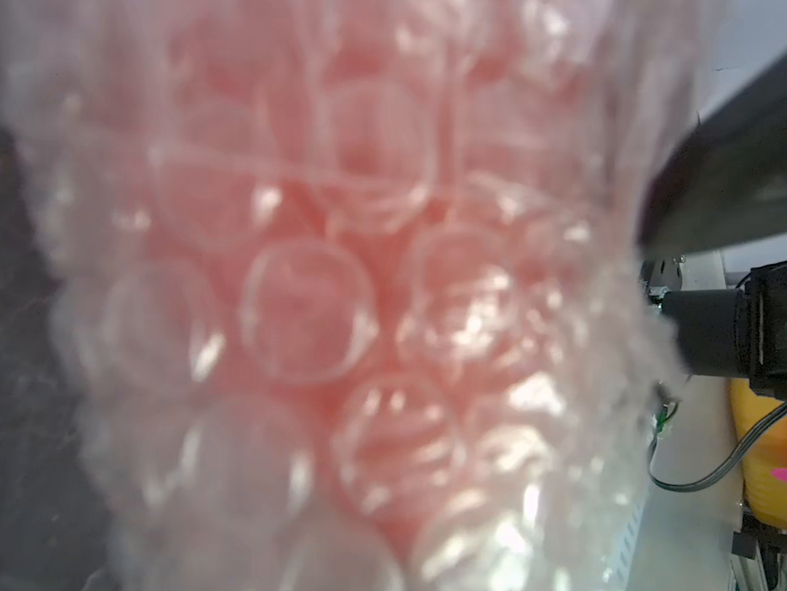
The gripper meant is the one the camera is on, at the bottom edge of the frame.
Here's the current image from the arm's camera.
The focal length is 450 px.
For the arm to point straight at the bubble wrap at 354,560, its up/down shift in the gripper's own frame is 1 centimetre up.
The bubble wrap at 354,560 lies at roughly 8 centimetres from the camera.
